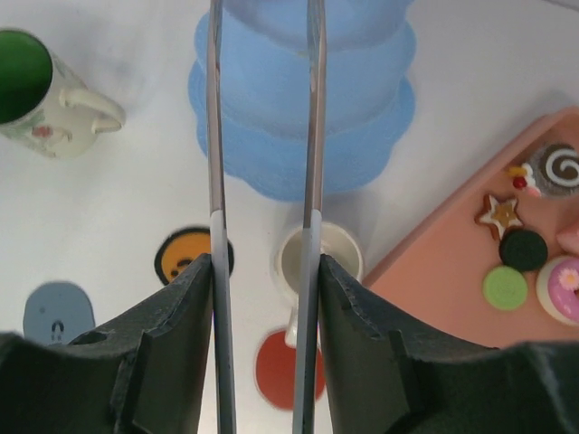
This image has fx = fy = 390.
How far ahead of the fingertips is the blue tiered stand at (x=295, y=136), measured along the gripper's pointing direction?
7.5 in
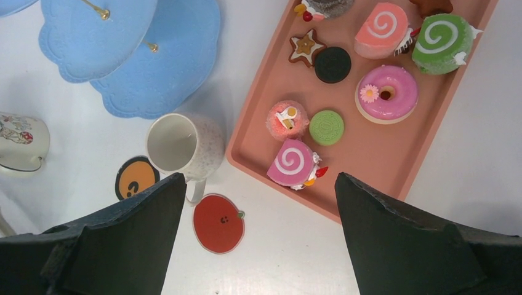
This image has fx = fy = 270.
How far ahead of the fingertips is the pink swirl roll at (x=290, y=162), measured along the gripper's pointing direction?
4.3 in
